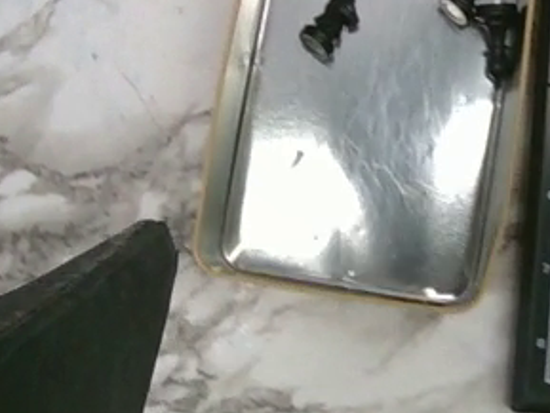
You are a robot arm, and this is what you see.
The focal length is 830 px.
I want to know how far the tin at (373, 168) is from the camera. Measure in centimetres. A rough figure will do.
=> 37 cm
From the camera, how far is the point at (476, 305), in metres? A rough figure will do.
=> 0.34 m
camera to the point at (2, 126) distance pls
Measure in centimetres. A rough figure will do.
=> 40 cm
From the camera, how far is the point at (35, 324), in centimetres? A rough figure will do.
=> 10 cm
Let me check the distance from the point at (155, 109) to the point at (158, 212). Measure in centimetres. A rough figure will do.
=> 5 cm
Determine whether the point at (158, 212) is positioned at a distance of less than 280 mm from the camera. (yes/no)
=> no
